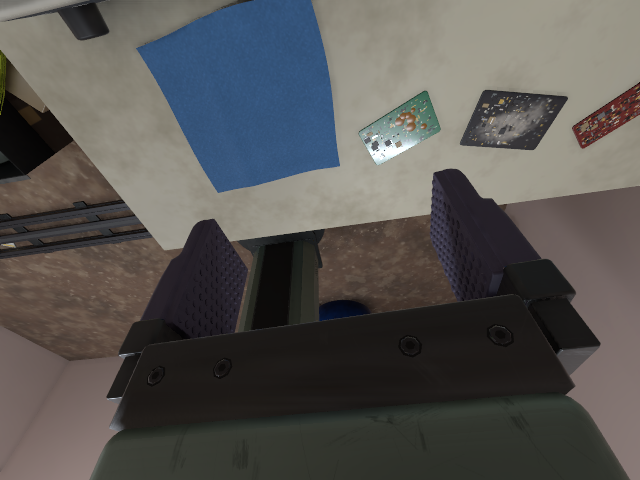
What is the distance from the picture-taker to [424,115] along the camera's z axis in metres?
0.271

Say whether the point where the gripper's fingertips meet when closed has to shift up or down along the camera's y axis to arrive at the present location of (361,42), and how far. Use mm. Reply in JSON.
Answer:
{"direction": "up", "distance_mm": 158}

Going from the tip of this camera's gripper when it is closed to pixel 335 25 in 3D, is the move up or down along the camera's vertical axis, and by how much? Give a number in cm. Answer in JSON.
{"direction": "up", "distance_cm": 16.6}

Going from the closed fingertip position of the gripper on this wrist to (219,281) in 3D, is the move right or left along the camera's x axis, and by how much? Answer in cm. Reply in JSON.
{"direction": "left", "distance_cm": 4.6}

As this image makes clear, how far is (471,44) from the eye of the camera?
23.3 cm

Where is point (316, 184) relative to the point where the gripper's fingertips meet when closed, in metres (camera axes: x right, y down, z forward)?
(-0.007, -0.059, 0.195)

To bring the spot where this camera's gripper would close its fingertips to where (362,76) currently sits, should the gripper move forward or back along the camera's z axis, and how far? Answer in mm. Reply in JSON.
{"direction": "forward", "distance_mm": 117}

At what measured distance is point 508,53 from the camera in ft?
0.781

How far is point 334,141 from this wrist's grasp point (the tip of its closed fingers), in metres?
0.185

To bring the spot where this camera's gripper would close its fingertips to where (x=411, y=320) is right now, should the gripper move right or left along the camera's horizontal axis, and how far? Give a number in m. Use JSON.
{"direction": "right", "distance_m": 0.018}

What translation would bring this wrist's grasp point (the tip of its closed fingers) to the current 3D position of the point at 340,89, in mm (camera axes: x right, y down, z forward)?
(16, -132, 124)

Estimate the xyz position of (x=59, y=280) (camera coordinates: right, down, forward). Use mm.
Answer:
(-1752, 272, 1874)

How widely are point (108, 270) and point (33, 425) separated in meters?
1.827

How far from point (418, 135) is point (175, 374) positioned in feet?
0.959

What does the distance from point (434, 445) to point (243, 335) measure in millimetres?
46

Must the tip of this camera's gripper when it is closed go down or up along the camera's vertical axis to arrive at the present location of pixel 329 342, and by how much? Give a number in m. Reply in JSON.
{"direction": "down", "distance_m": 0.029}

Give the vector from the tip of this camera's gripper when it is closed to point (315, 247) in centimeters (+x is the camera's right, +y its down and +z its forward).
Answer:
(-2.4, 4.1, 119.4)

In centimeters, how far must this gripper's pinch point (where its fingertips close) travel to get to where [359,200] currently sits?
22.1

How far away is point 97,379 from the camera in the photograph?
101.22 inches

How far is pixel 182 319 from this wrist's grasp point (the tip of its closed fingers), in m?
0.070
